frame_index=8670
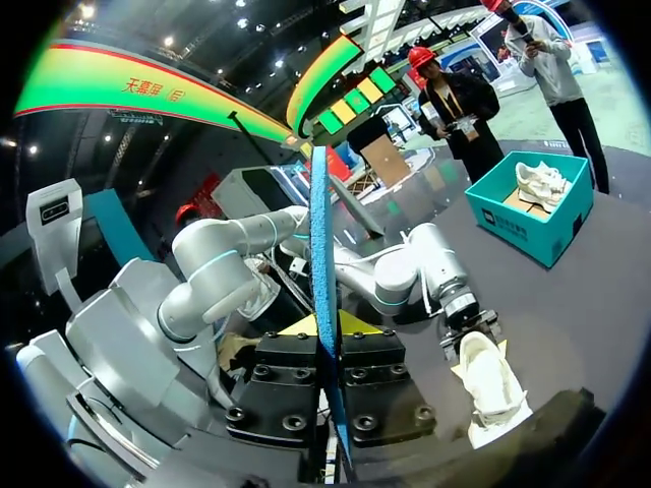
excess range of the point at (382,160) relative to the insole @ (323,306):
4.79 m.
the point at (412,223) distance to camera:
3.00 m.
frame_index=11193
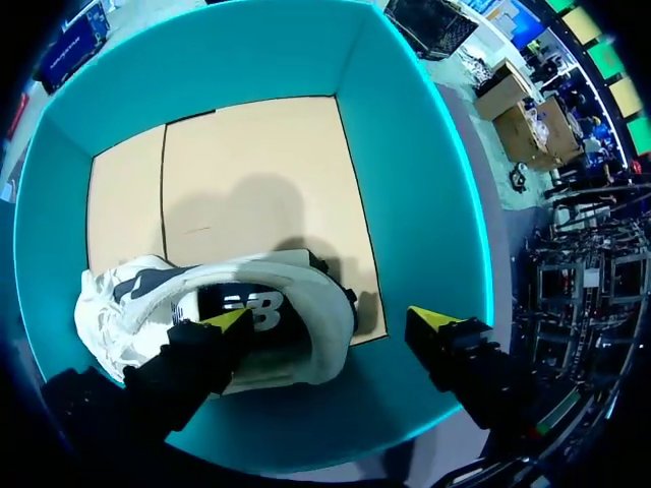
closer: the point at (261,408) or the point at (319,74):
The point at (261,408).
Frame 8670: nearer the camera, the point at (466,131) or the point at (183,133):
The point at (466,131).
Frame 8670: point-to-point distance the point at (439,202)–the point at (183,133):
7.13 m.
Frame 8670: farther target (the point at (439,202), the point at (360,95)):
The point at (360,95).
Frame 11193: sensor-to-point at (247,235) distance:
0.19 m.
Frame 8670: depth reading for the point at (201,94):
4.10 m.
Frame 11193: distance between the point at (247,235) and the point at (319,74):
0.18 m.
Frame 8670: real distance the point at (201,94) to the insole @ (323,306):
6.49 m.
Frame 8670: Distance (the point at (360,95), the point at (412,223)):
5.51 m.
